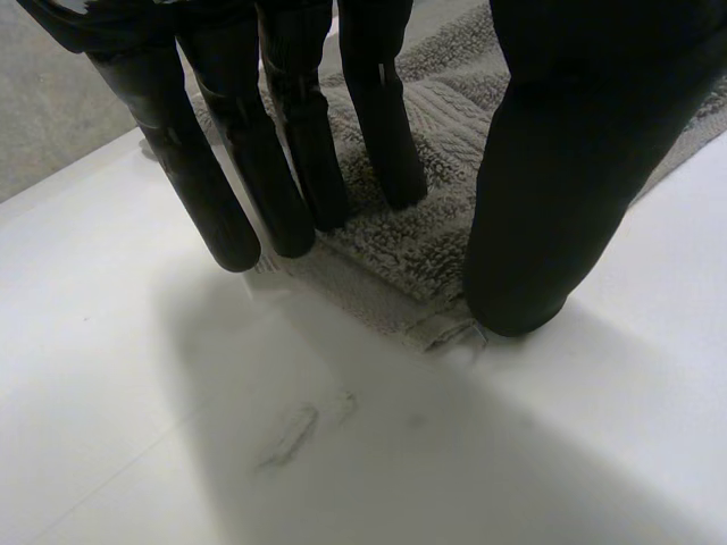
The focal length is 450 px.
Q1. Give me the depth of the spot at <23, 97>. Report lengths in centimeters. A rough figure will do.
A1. 49 centimeters.

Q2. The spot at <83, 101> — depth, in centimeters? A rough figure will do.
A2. 52 centimeters.

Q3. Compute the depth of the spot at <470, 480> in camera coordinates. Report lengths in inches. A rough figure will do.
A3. 3 inches.

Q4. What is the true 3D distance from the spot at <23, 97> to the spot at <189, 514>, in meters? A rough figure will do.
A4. 0.58 meters.

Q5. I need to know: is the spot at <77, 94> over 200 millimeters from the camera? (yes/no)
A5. Yes.

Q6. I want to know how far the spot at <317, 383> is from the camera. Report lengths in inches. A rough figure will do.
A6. 4 inches.

